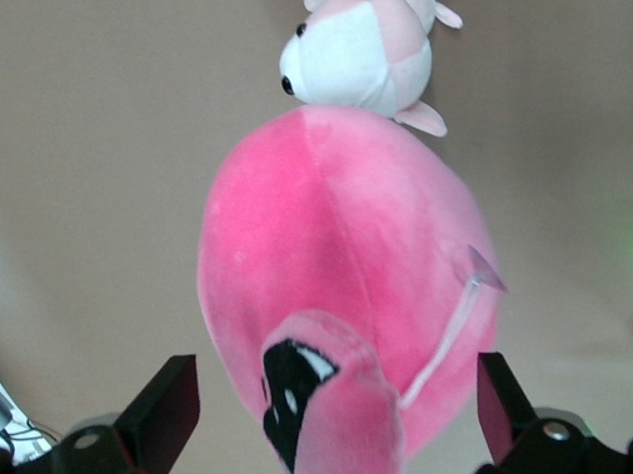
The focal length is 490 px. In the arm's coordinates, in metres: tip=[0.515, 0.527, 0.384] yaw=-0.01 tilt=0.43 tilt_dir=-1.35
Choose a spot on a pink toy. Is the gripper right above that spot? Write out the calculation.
Pink toy: pixel (348, 302)
Going straight down, the gripper lands at: (337, 362)
Error right in the image ≈ 0.006 m
Error up in the image ≈ 0.008 m
Image right, in the arm's axes = (cos(yaw), sin(yaw)) = (cos(-0.01), sin(-0.01)) = (1.000, -0.010)
Image up, in the arm's axes = (-sin(yaw), cos(yaw)) = (0.010, 1.000)
Move = error right * image right + error up * image up = 0.006 * (1.000, -0.010) + 0.008 * (0.010, 1.000) = (0.006, 0.008) m
New position = tip + move = (0.515, 0.527) + (0.006, 0.008) = (0.521, 0.535) m
Distance to move = sqrt(0.006^2 + 0.008^2) = 0.010 m
Lined up (within 0.02 m)? 0.010 < 0.02, so yes
